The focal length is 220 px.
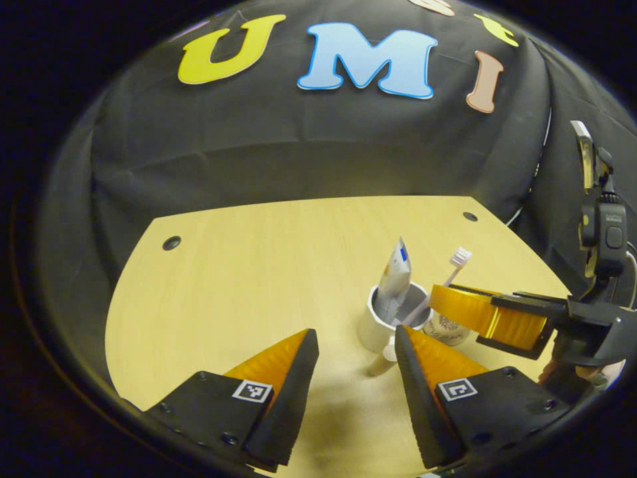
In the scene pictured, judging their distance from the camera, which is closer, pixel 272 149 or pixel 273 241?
pixel 273 241

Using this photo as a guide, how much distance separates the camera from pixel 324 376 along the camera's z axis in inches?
9.32

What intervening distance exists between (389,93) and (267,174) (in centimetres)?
48.2

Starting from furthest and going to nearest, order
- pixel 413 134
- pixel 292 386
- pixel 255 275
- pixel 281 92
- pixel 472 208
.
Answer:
1. pixel 472 208
2. pixel 413 134
3. pixel 281 92
4. pixel 255 275
5. pixel 292 386

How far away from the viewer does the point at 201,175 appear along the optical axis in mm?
606

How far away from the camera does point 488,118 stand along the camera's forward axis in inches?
18.36

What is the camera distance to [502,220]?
72.0cm

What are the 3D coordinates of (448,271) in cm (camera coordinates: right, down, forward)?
(28.4, 8.4, 39.4)

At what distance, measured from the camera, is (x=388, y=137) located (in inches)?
22.41

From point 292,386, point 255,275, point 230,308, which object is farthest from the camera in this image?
point 255,275

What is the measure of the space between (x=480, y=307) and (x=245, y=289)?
14.09 inches

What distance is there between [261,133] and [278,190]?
22.0 centimetres

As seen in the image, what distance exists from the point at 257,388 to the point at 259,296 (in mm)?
295

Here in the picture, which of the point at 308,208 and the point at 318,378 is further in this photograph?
the point at 308,208

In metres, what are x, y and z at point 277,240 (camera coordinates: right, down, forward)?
(-0.095, 0.004, 0.480)

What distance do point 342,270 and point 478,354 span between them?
319 millimetres

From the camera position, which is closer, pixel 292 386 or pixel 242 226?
pixel 292 386

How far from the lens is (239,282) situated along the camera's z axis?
1.234ft

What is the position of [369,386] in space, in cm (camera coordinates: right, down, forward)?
(5.9, 23.3, 21.9)

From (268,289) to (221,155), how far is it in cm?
50.3

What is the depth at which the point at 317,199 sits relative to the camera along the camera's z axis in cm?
64.7

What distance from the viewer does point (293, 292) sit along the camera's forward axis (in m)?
0.36

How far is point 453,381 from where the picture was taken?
0.06 meters
